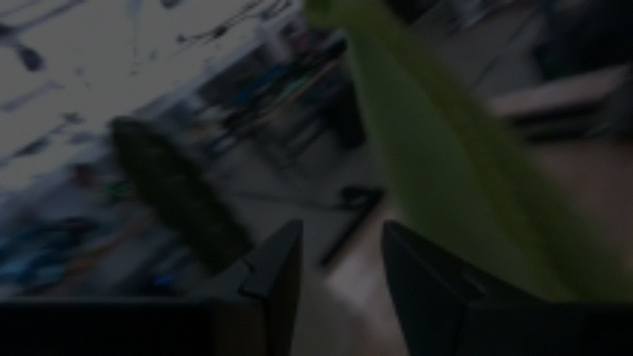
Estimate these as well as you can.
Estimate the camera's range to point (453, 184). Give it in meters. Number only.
0.12
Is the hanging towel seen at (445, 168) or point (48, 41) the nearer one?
hanging towel seen at (445, 168)
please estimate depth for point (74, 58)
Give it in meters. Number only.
3.04
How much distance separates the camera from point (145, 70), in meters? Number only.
3.29
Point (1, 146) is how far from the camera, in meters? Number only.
2.95
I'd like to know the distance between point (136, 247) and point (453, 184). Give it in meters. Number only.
3.37
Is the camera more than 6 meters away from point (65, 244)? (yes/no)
No.
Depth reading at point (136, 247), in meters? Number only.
2.94
